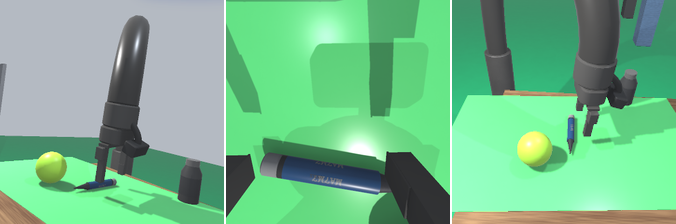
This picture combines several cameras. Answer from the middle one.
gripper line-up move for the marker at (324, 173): 0 centimetres right / 2 centimetres down
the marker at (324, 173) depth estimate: 10 centimetres
